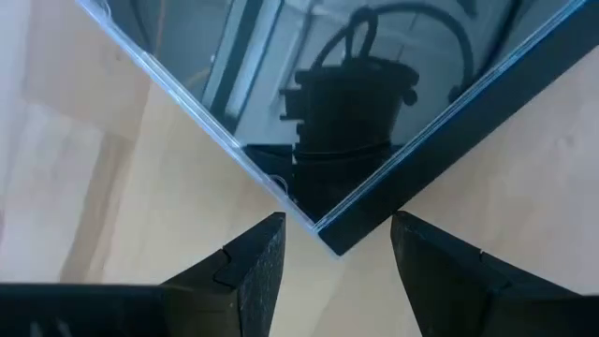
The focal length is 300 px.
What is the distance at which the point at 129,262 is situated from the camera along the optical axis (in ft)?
0.42

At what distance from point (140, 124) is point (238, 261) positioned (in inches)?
3.05

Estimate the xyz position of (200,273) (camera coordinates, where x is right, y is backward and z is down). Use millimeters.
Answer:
(-21, -63, 21)

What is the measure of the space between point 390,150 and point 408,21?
0.142 ft

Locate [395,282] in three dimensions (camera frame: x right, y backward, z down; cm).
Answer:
(3.7, -12.1, 4.4)

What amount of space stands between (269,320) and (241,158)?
0.186ft

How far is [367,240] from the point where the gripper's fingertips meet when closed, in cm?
2.0

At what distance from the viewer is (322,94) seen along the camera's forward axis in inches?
4.22

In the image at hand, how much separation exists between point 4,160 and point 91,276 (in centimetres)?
6.0

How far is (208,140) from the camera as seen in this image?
11.4cm

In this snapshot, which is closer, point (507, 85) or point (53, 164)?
point (507, 85)

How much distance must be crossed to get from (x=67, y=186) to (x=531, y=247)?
0.611ft

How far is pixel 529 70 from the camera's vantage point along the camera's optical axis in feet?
0.32

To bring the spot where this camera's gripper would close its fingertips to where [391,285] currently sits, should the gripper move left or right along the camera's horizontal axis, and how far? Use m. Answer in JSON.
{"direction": "right", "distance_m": 0.026}

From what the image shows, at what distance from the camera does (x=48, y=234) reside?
0.13 m

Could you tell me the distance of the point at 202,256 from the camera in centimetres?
12.5

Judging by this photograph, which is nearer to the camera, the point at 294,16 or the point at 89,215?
the point at 294,16

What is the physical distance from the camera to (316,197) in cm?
11.4

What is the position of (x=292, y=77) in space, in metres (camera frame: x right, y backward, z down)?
(-0.003, -0.107, -0.034)

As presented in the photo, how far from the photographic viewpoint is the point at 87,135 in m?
0.12

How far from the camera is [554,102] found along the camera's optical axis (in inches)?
4.04

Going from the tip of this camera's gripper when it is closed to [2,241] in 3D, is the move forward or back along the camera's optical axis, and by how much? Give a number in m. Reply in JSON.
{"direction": "forward", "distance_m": 0.022}

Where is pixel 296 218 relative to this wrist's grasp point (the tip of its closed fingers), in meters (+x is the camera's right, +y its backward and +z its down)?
(-0.012, -0.008, -0.001)

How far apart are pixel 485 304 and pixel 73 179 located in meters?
0.15
